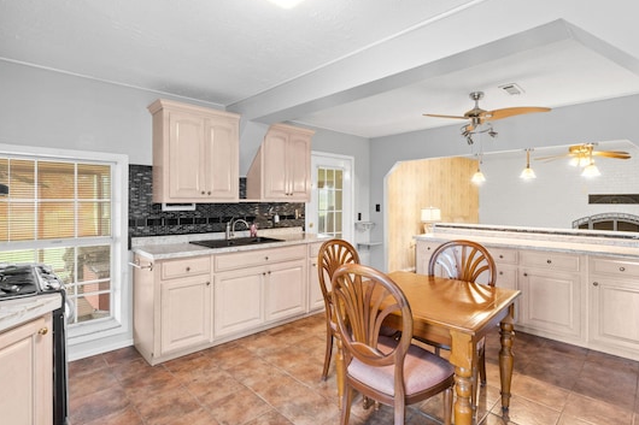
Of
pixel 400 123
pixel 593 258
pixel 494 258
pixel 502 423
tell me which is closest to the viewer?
pixel 502 423

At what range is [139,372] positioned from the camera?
2653 millimetres

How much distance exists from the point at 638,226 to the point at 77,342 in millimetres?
8946

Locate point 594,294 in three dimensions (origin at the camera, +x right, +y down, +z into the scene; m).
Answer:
(2.38, 0.71, 3.07)

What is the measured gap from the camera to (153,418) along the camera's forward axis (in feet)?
6.84

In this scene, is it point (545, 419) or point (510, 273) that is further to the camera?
point (510, 273)

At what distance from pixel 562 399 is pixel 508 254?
1.50 m

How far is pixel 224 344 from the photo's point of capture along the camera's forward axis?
3.15 meters

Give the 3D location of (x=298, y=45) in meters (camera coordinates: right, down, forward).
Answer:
(-0.14, -1.11, 2.35)

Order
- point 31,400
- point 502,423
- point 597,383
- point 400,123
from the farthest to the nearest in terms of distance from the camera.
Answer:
1. point 400,123
2. point 597,383
3. point 502,423
4. point 31,400

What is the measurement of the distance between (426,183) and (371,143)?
5.97 feet

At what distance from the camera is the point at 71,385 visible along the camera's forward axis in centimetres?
244

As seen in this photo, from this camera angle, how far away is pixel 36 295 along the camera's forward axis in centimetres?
152

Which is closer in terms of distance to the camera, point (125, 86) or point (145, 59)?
point (145, 59)

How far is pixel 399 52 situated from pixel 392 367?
1817mm

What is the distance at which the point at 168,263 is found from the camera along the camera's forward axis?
9.16 feet

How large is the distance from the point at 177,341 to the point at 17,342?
162 cm

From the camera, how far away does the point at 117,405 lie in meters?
2.22

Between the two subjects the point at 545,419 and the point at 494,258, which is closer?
the point at 545,419

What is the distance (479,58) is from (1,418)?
8.87 ft

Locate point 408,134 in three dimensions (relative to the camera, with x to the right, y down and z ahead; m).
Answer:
(1.24, -1.10, 4.99)

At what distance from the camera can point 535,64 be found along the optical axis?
8.74 ft

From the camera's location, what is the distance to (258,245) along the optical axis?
11.0ft
